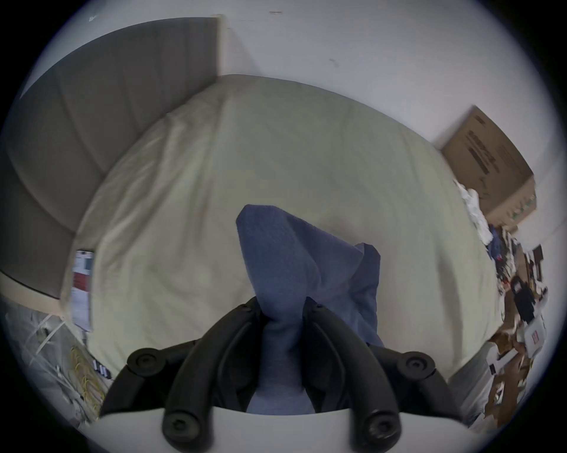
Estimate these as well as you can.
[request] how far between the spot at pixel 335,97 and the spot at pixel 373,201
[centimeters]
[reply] A straight line from the spot at pixel 335,97 to the spot at pixel 373,201 would be 67.1 centimeters long.
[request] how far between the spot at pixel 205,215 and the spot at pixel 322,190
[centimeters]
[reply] A straight line from the spot at pixel 205,215 to the spot at pixel 322,190 would be 22.2 centimeters long.
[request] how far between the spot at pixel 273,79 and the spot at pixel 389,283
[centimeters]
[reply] A straight line from the spot at pixel 273,79 to the spot at pixel 389,283 would be 99.4 centimeters long.
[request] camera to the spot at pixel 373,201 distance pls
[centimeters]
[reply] The spot at pixel 373,201 appears at a camera distance of 33.6 centimeters.
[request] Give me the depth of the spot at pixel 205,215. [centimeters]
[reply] From the viewpoint of this photo, the spot at pixel 205,215 is 25.6 centimeters away.
